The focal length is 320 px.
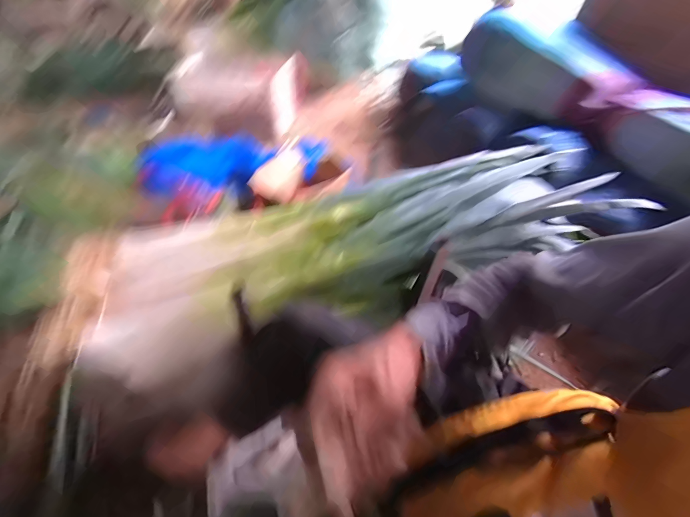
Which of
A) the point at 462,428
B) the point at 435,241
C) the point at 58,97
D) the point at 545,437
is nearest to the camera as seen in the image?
the point at 545,437

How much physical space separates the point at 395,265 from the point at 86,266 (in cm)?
57.9

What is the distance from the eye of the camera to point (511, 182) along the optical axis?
652 mm

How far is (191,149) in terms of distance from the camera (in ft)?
4.025

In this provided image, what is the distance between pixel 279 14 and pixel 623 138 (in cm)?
172.0

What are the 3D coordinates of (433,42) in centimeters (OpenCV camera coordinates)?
(66.5, -163.0, 240.6)

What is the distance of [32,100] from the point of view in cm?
189.1

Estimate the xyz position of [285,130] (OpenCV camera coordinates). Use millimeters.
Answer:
(-377, -815, 2023)

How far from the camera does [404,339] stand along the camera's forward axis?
29.2 cm

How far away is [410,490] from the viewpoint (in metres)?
0.464

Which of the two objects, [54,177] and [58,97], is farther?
[58,97]

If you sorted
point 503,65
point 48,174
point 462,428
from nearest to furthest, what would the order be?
point 462,428
point 48,174
point 503,65

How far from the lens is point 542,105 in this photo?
1159 mm

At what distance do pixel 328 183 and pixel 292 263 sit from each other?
0.608m

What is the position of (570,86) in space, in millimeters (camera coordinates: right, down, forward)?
(763, -584, 1080)

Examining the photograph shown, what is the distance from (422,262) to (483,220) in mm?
137

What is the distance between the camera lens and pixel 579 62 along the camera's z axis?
109.0cm

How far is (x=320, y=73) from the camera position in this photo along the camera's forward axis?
188.3 cm

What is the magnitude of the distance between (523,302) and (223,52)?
2.380 metres

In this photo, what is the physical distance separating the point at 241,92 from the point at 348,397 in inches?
72.19

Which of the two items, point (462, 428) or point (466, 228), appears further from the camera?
point (466, 228)

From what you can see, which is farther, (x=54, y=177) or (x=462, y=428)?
(x=54, y=177)

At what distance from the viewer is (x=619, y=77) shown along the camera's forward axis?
1.057m
